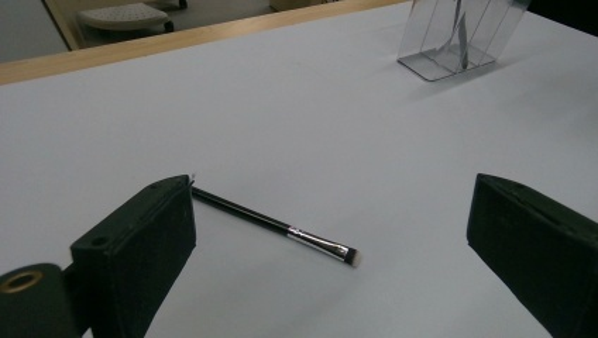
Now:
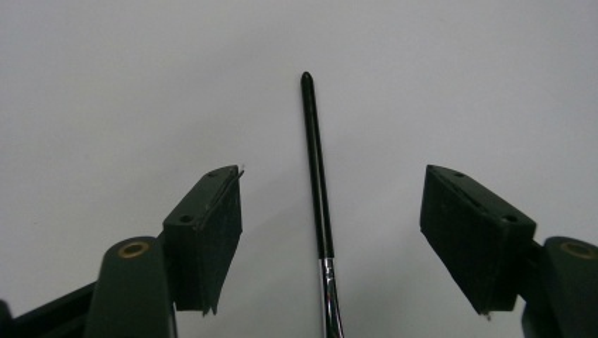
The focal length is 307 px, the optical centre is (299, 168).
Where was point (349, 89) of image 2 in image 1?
[315, 150]
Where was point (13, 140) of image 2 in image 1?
[84, 166]
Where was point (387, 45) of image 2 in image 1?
[342, 128]
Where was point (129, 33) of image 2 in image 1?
[174, 112]
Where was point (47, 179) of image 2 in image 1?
[102, 189]
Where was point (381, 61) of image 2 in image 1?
[338, 136]
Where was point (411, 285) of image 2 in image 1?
[353, 267]
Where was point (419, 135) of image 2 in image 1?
[361, 178]
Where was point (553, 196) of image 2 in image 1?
[453, 217]
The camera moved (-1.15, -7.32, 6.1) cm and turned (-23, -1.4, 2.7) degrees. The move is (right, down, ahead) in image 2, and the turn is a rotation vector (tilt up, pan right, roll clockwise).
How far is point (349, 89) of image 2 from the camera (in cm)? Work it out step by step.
Same point in image 1: (315, 150)
Lens distortion: small
With the camera's turn undone = (315, 150) rotated by (23, 1.4, -2.7) degrees = (321, 15)
Shift in y = 15 − 89 = -74 px
Pixels from centre = 15 − 168 = -153 px
Depth = (focal length × move down − pixels from centre × move ahead) ÷ shift = (307 × (-7.32) − (-153) × 6.1) ÷ (-74) = (-2247.24 − (-933.3)) ÷ (-74) = -1313.94 ÷ (-74) = 17.8 cm
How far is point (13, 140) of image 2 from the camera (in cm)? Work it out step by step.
Same point in image 1: (84, 166)
Lens distortion: small
With the camera's turn undone = (84, 166) rotated by (23, 1.4, -2.7) degrees = (75, 48)
Shift in y = 48 − 140 = -92 px
Pixels from centre = 48 − 168 = -120 px
Depth = (focal length × move down − pixels from centre × move ahead) ÷ shift = (307 × (-7.32) − (-120) × 6.1) ÷ (-92) = (-2247.24 − (-732)) ÷ (-92) = -1515.24 ÷ (-92) = 16.5 cm
